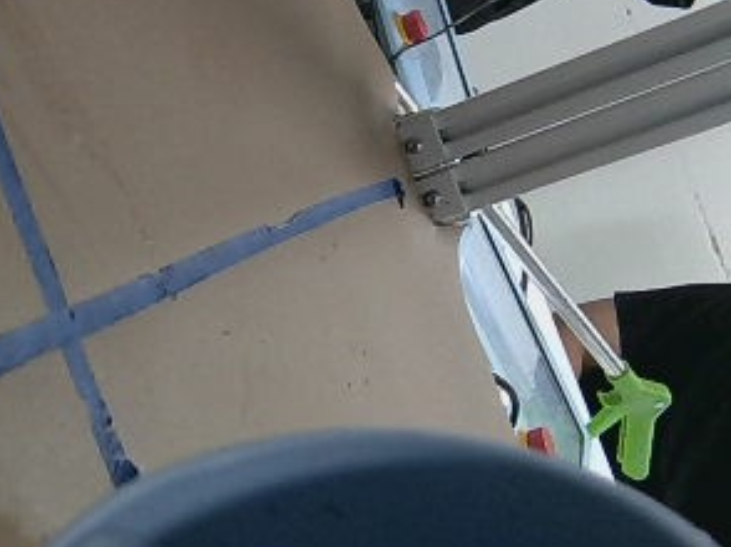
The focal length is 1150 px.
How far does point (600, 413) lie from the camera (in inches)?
48.60

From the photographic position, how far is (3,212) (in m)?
0.32

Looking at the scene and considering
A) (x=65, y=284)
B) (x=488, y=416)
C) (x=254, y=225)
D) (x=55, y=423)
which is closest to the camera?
(x=55, y=423)

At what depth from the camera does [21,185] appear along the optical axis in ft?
1.07

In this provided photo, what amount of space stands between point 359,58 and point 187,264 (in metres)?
0.29

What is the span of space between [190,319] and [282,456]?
0.21 m

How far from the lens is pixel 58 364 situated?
0.32 metres

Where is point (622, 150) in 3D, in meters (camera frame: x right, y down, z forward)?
(0.138, -0.067, 0.637)

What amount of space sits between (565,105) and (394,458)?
1.567 ft

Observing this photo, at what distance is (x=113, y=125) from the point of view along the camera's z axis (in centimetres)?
38.5

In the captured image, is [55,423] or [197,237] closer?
[55,423]

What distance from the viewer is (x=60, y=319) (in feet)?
1.06

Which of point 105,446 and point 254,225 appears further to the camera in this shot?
point 254,225

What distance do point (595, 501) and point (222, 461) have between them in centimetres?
5.9

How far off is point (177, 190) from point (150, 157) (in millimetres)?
18

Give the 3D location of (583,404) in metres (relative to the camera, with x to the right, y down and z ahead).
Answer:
(0.236, 0.142, 1.288)

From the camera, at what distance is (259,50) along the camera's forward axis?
531 mm

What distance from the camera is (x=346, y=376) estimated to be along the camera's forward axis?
0.50m

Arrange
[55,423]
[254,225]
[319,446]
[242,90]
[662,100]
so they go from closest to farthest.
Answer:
[319,446] → [55,423] → [254,225] → [242,90] → [662,100]

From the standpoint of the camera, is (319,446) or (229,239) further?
(229,239)

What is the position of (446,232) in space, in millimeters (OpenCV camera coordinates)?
(48, -25, 692)

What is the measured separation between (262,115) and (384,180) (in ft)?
0.46

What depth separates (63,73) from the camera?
367 millimetres
